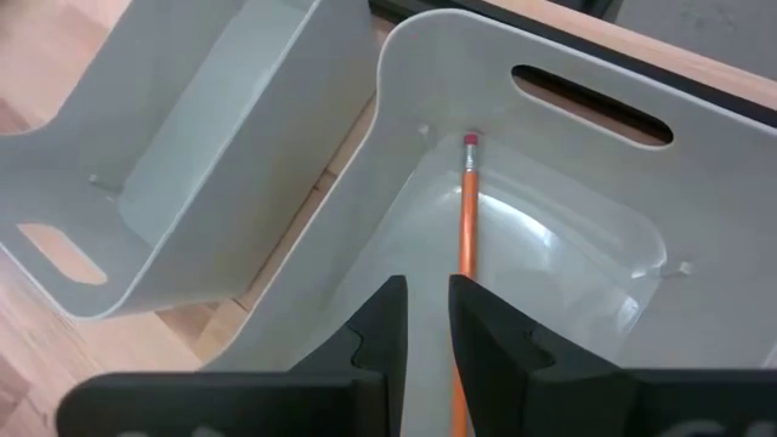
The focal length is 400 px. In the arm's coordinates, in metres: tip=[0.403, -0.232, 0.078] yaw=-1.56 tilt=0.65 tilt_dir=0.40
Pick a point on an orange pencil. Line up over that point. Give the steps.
Orange pencil: pixel (468, 225)
Where the gripper would land: (460, 300)
Offset right in the image ≈ 0.005 m
Offset up in the image ≈ 0.035 m
Image right, in the arm's axes = (cos(yaw), sin(yaw)) = (cos(-1.56), sin(-1.56)) = (0.011, -1.000)
Image up, in the arm's axes = (-sin(yaw), cos(yaw)) = (1.000, 0.011)
Move = offset right × image right + offset up × image up = 0.005 × (0.011, -1.000) + 0.035 × (1.000, 0.011) = (0.035, -0.005) m
Target = tip + move = (0.403, -0.232) + (0.035, -0.005) = (0.438, -0.237) m
Distance to move = √(0.035² + (-0.005)²) = 0.035 m
Lined up already (within 0.02 m)? 0.035 ≥ 0.02, so no
